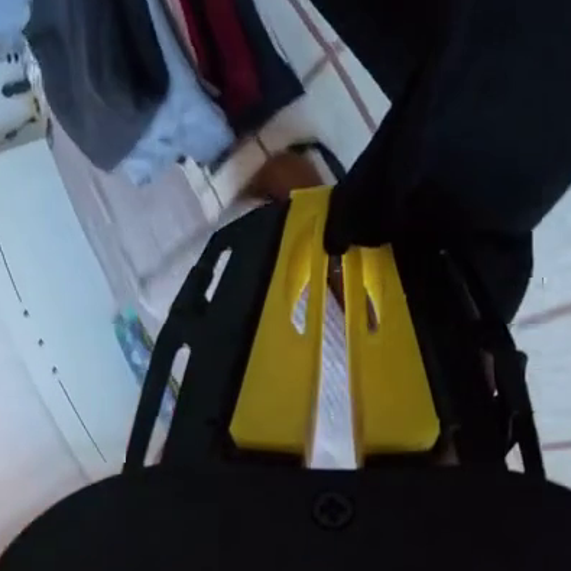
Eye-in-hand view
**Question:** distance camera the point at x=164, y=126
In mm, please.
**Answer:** Roughly 500 mm.

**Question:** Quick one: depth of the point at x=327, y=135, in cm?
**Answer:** Approximately 57.9 cm.

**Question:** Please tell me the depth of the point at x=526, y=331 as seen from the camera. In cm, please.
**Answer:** Somewhere near 48.2 cm.

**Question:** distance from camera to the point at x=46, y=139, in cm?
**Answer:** The camera is 214.1 cm from the point at x=46, y=139.

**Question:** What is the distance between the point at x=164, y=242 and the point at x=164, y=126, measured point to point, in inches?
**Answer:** Around 31.4 in.

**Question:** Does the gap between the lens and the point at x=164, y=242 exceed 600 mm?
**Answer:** Yes.

